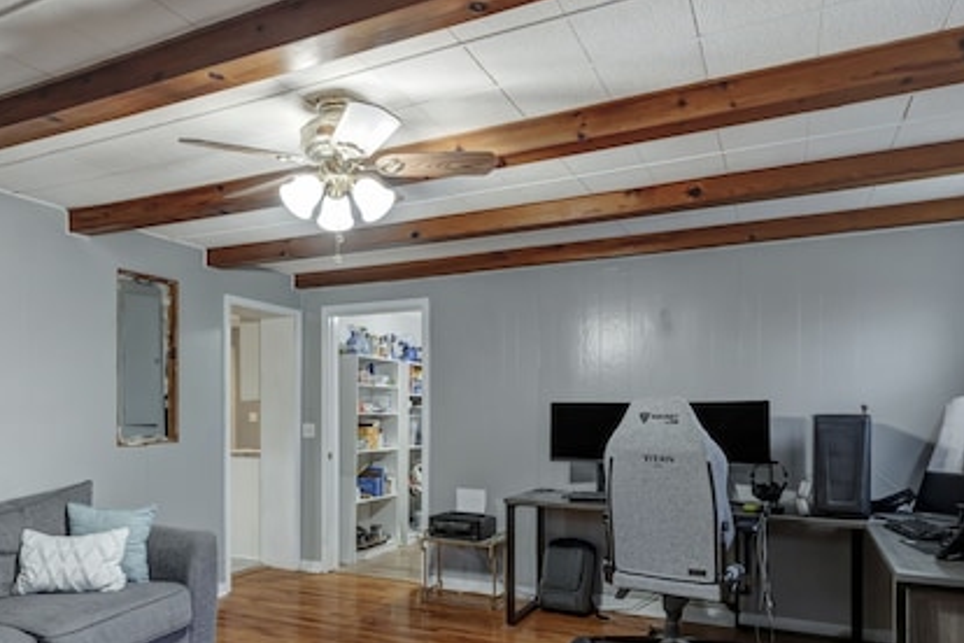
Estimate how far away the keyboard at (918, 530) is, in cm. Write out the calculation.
Endpoints: (884, 523), (953, 529)
Actual span ≈ 28.1 cm
Apparent span = sqrt((953 - 884)^2 + (529 - 523)^2) = 69 px
Focal length ≈ 740 px
Depth = focal length * actual span / apparent span = 740 * 28.1 / 69 = 301.4 cm
